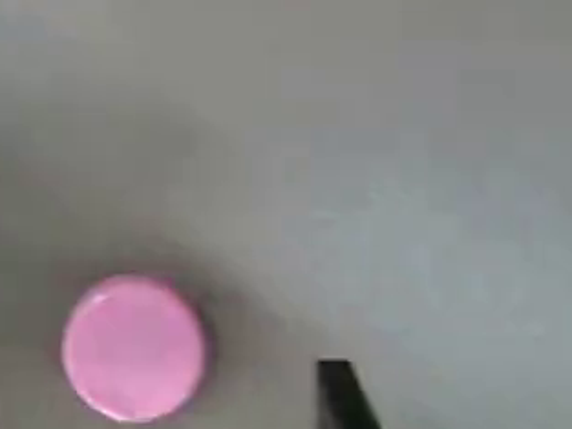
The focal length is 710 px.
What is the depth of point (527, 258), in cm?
22.1
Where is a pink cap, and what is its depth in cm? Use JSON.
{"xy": [136, 347], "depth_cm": 20.6}
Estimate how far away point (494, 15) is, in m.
0.227
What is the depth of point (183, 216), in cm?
22.2
